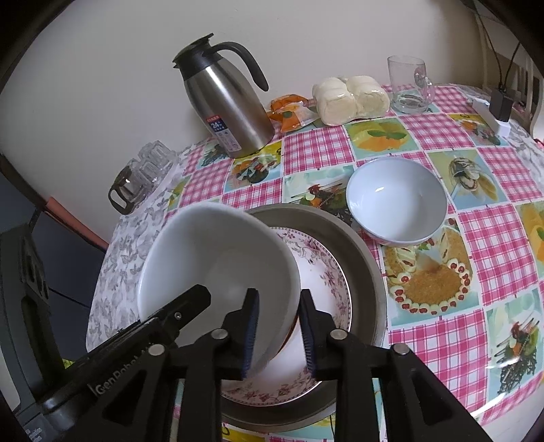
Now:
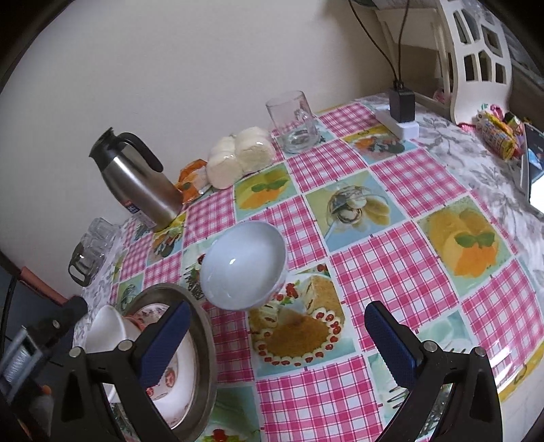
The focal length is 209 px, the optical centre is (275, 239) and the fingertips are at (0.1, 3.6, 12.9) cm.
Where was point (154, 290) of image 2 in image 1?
[269, 210]
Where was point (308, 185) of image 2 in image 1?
[428, 144]
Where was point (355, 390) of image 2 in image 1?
[476, 342]
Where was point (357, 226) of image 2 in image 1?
[475, 194]
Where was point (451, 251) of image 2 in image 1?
[534, 239]
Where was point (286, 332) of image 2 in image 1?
[423, 278]
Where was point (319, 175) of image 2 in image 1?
[437, 139]
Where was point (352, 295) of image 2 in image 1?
[477, 252]
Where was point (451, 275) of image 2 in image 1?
[535, 258]
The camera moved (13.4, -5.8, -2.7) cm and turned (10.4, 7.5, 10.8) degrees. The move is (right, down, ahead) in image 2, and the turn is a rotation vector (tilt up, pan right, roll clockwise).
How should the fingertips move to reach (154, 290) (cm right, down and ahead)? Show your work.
In image 1: (269, 210)
Lens distortion: too large to triangulate
Estimated depth ≈ 26.1 cm
Right of the camera ≈ -17.6 cm
Down from the camera ≈ 7.3 cm
From the fingertips = (right, down, depth) - fingertips = (-17.6, 7.3, 26.1) - (0.1, 3.6, 12.9) = (-17.7, 3.7, 13.2) cm
If I closed now, would that point be between the fingertips? no
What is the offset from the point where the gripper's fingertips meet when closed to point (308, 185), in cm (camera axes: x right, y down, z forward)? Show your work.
In image 1: (428, 144)
Lens distortion: too large to triangulate
Estimated depth ≈ 33.6 cm
Right of the camera ≈ 5.4 cm
Down from the camera ≈ -9.1 cm
From the fingertips = (right, down, depth) - fingertips = (5.4, -9.1, 33.6) - (0.1, 3.6, 12.9) = (5.3, -12.7, 20.7) cm
If I closed now, would that point be between the fingertips? no
